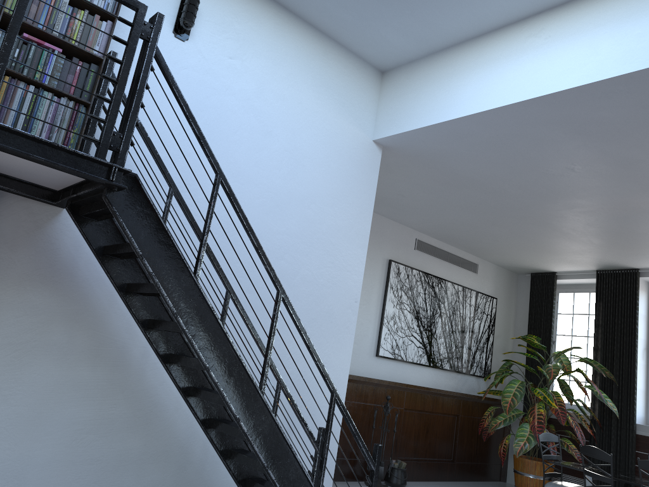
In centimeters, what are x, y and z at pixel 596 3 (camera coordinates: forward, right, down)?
(379, 184, -147)

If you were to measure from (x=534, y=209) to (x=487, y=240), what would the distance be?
1.60 m

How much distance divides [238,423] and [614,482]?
6.58 meters

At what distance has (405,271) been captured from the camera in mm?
7663

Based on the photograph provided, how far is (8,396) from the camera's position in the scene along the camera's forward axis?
3.06 meters

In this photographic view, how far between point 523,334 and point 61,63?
323 inches

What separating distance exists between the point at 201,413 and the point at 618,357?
6.55 m

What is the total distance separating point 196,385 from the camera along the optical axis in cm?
348

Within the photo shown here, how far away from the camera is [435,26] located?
4498 millimetres

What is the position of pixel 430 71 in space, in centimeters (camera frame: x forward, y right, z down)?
(482, 91, -128)

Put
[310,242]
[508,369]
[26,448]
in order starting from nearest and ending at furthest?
[26,448] < [310,242] < [508,369]

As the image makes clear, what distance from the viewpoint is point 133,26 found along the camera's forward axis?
2.73m

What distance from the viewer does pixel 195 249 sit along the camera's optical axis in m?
3.87

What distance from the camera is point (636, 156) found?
15.0 ft

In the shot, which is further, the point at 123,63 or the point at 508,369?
the point at 508,369

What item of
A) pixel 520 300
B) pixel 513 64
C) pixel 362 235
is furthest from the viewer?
pixel 520 300

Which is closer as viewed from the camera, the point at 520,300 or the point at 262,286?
the point at 262,286

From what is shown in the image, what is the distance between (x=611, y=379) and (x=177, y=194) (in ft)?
22.8

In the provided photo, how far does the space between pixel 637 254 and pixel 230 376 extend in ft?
20.5

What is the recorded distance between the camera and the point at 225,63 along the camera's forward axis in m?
4.16

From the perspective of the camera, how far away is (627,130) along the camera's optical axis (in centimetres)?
418

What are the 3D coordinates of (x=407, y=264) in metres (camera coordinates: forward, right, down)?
(7.75, 1.14, 0.60)
